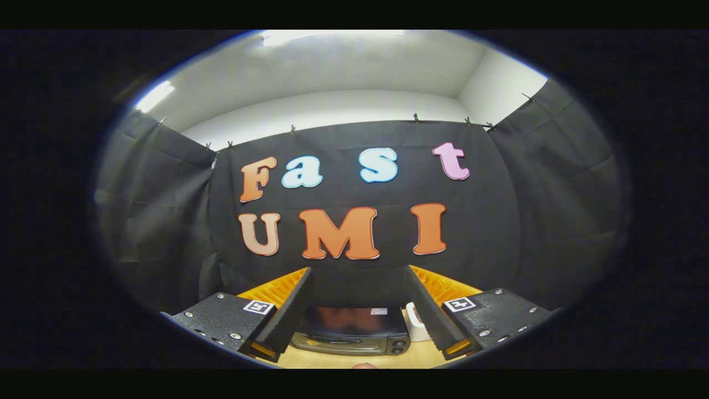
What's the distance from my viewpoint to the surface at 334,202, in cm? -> 69.8 cm
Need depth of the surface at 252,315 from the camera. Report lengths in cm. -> 6.1 cm
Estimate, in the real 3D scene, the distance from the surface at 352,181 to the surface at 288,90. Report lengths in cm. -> 181.1 cm
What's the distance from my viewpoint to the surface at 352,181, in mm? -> 705 mm
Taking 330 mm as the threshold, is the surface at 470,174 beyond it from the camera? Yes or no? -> yes
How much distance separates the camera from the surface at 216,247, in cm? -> 75.0 cm
